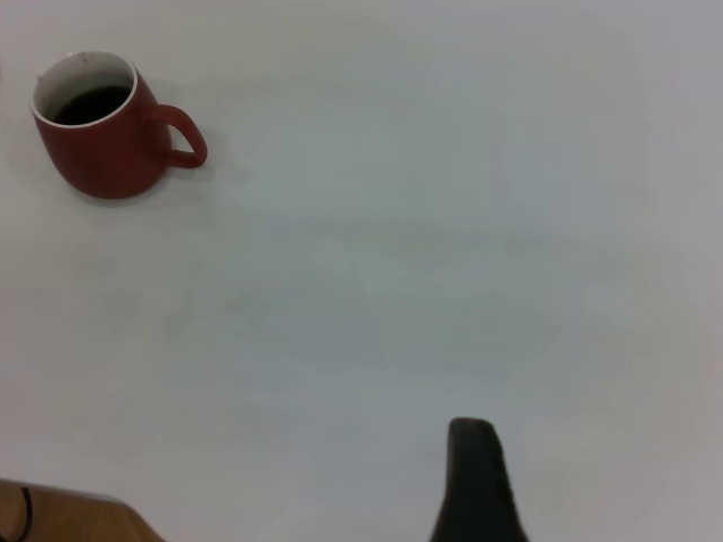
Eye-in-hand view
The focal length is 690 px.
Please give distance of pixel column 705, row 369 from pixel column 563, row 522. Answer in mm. It comes to 160 mm.
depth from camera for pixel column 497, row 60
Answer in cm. The camera is 67.1 cm from pixel column 497, row 60.
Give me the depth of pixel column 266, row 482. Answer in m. 0.471 m or so.
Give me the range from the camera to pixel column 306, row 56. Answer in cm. The camera is 67.4 cm from pixel column 306, row 56.
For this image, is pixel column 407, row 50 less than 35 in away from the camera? Yep
